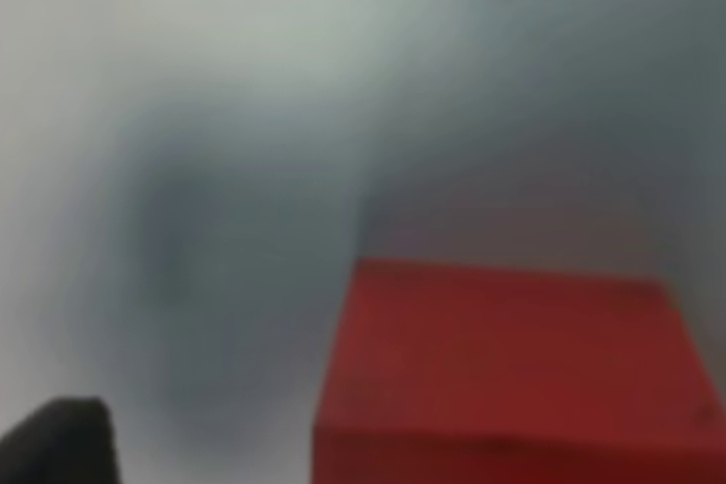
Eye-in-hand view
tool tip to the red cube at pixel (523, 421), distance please 0.8 in
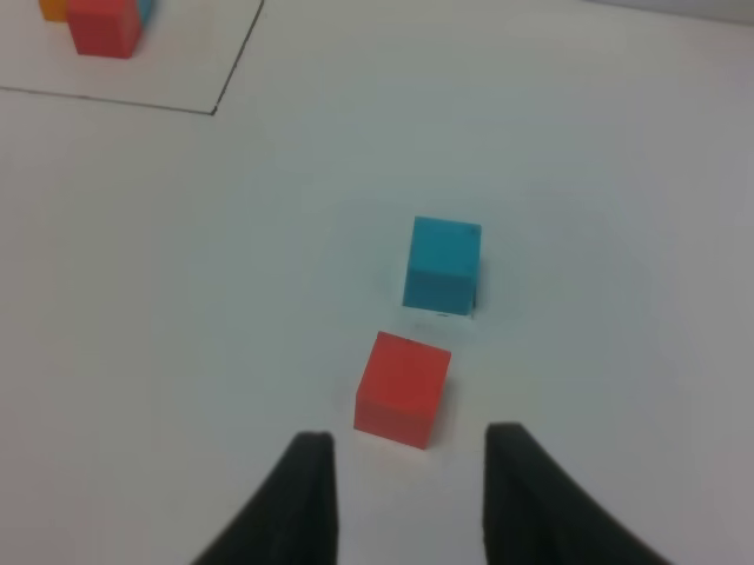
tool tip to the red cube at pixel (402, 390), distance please 9.6 in
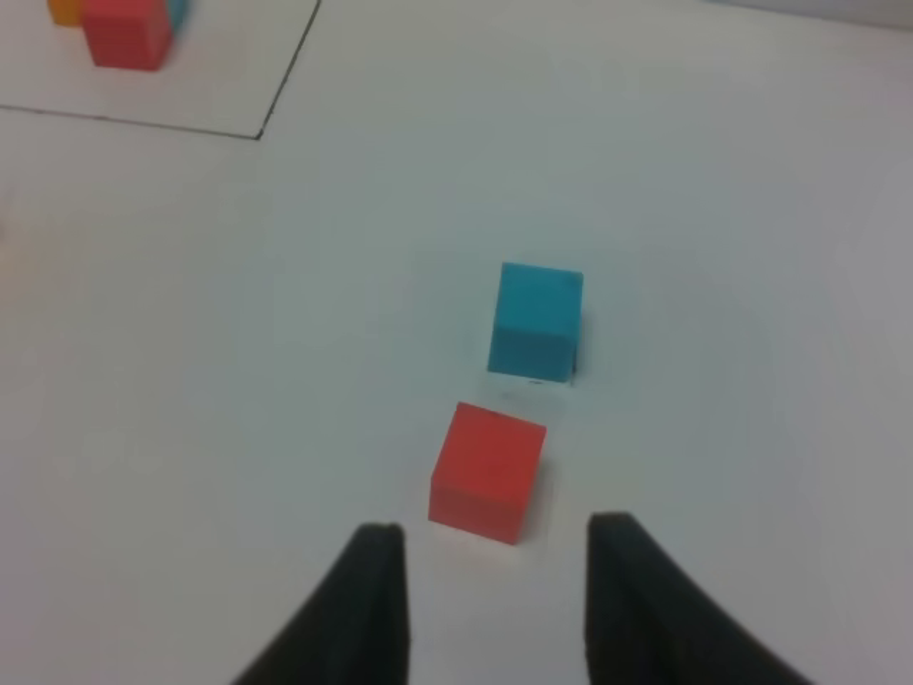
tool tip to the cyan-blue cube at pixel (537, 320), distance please 11.6 in
